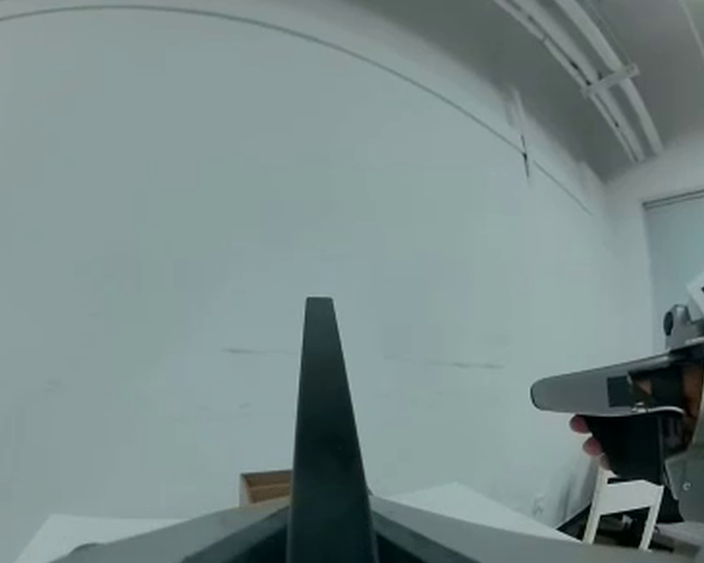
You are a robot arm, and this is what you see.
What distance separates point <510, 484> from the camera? 102.1 centimetres
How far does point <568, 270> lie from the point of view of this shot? 151.0 centimetres
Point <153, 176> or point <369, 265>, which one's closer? Point <153, 176>
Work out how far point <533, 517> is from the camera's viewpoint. 110.1 centimetres
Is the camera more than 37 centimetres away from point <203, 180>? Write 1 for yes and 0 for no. 1
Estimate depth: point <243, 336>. 65.1 centimetres
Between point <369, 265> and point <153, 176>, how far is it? 61.8 centimetres
